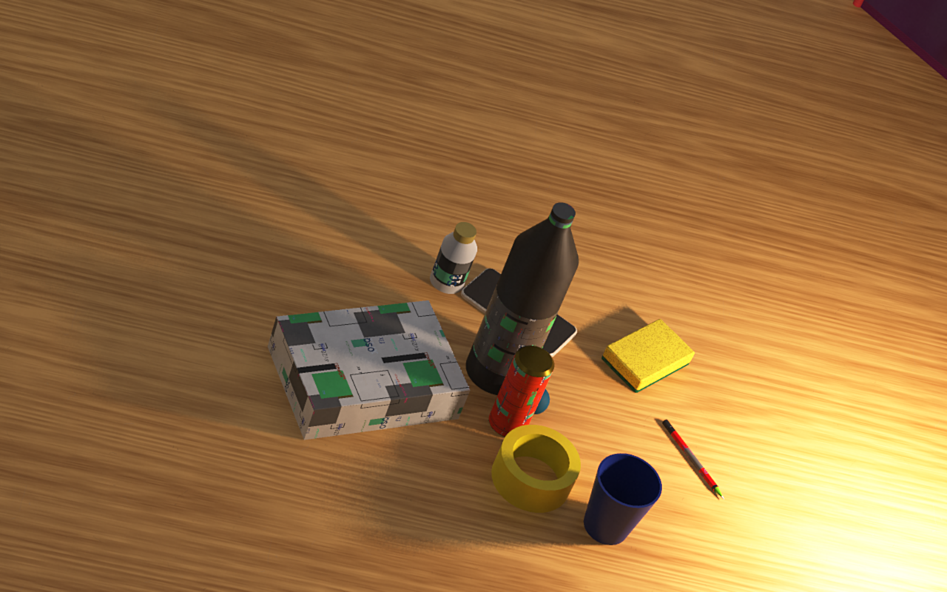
the bottle at 454,259 observed depth: 8.9 ft
the cup at 621,497 depth estimate: 8.3 ft
depth of the sponge at 647,355: 9.0 ft
the box at 367,368 distance to camera: 8.3 ft
camera-nearest of the spot at pixel 479,280 and the spot at pixel 790,118: The spot at pixel 479,280
camera depth of the spot at pixel 550,285: 8.2 ft
the spot at pixel 632,381 depth value: 8.9 ft
the spot at pixel 53,78 ↔ the bottle at 454,259 distance: 2.1 ft
